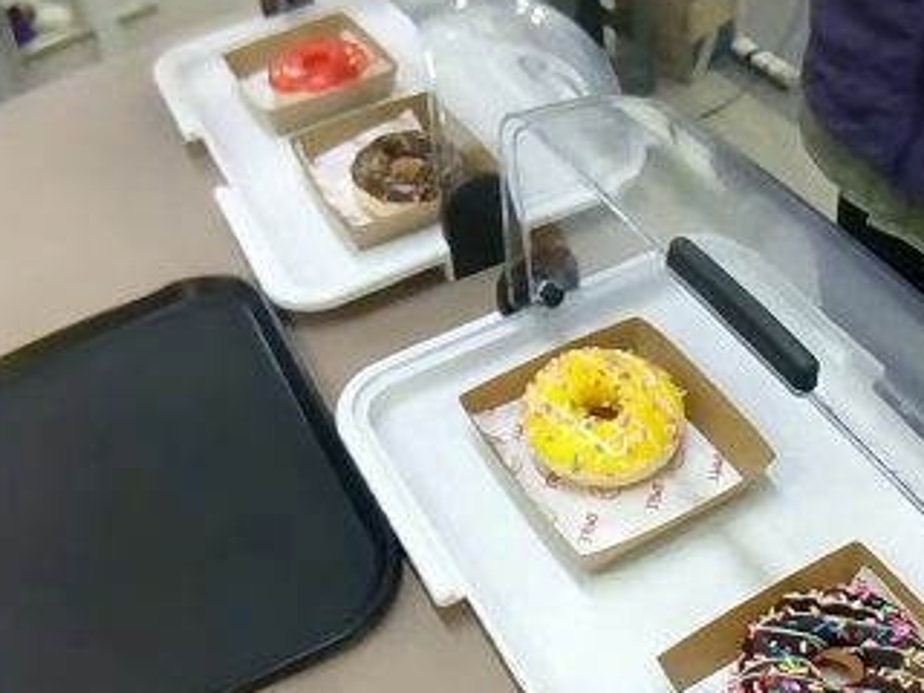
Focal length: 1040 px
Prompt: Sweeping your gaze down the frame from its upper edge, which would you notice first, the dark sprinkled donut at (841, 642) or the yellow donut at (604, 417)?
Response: the yellow donut

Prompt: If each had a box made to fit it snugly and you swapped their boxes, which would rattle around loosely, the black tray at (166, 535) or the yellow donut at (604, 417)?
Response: the yellow donut

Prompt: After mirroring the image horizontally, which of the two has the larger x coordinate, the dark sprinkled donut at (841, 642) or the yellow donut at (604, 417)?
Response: the yellow donut

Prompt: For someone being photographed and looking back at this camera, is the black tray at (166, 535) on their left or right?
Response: right

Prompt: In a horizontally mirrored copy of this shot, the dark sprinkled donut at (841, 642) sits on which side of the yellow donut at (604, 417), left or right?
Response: left

